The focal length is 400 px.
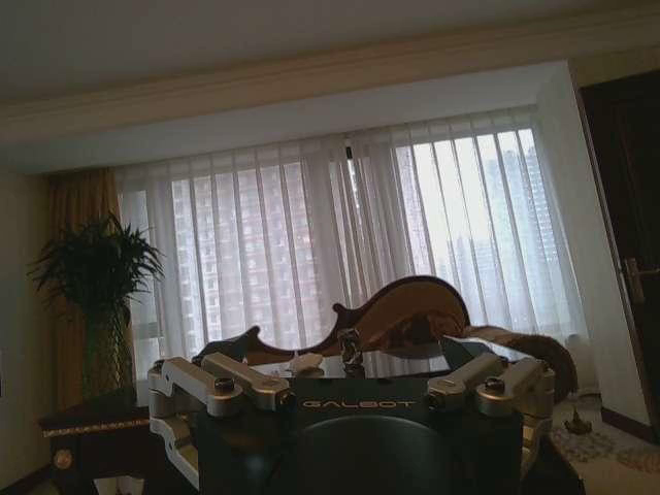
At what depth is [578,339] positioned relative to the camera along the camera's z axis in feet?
10.00

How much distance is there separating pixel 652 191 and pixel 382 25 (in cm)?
171.0

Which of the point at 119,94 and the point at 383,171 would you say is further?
the point at 383,171

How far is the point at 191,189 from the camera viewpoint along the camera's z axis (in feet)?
11.01

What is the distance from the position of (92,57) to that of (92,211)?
1.44 m

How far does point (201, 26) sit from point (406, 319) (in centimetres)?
189.3

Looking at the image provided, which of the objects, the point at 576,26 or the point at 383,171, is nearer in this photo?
the point at 576,26

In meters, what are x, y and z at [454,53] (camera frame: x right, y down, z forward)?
(0.779, -1.187, 2.415)

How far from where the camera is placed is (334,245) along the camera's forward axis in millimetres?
3245

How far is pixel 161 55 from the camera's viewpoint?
86.78 inches

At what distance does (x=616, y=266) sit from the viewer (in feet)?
7.19

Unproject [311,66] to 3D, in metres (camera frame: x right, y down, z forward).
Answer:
(-0.079, -1.114, 2.442)

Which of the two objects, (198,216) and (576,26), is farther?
(198,216)

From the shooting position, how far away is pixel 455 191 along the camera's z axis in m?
3.26

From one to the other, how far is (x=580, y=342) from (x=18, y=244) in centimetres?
423.2

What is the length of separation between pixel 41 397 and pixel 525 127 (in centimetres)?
428.3

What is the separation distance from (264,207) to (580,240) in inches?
88.86

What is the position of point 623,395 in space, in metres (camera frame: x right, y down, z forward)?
(1.736, 0.848, 2.323)

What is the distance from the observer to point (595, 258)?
238.1 centimetres

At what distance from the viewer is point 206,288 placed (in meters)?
3.24

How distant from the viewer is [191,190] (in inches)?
132.02
